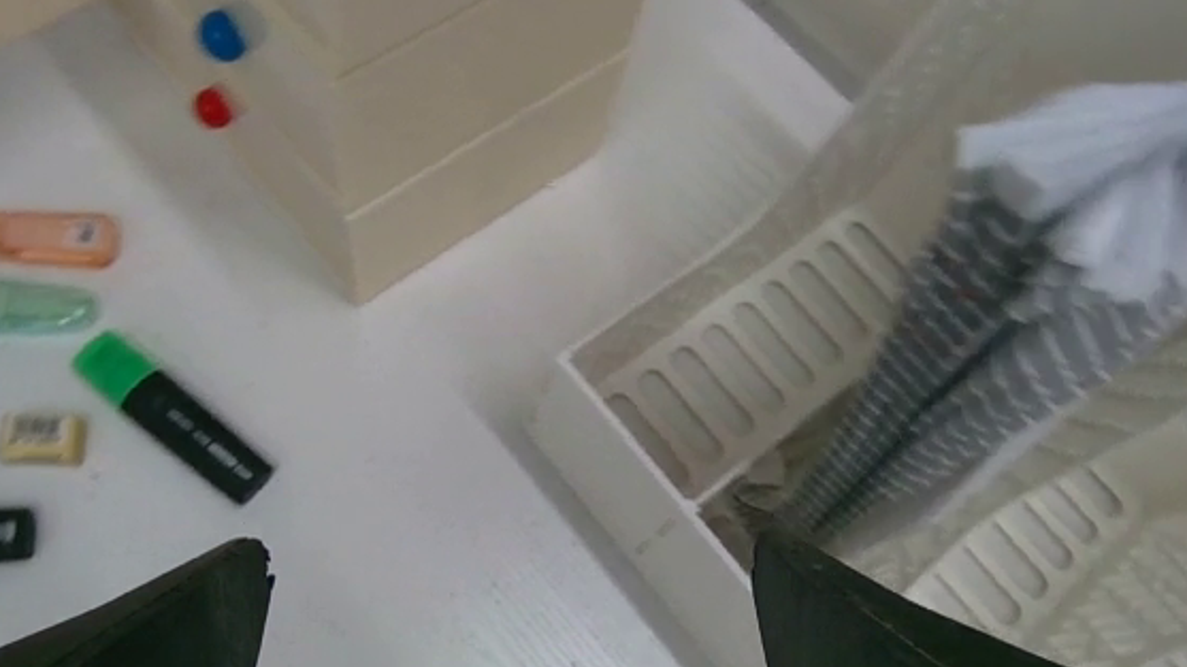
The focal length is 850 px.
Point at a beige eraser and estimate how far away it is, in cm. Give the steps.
Location: (35, 437)
Opposite edges: (1, 436), (84, 440)
Size in pixels = √((84 − 1)² + (440 − 436)²) = 83 px
Physical size ≈ 3.5 cm
Depth = focal length × physical size ÷ size in pixels = 850 × 3.5 ÷ 83 = 35.8 cm
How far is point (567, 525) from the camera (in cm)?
41.1
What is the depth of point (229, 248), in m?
0.433
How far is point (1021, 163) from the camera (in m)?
0.197
